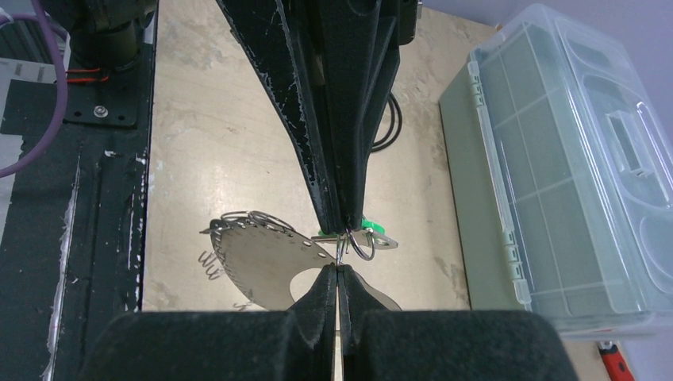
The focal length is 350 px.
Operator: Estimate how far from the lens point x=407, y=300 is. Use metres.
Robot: That's 0.449m.
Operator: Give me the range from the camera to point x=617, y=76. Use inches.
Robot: About 17.7in.
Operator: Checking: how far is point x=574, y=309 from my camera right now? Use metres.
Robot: I'd say 0.346m.
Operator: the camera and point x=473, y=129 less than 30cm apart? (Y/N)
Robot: N
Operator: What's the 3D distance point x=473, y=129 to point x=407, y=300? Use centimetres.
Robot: Roughly 26.2cm in a straight line.
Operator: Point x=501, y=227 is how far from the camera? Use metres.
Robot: Approximately 0.418m.
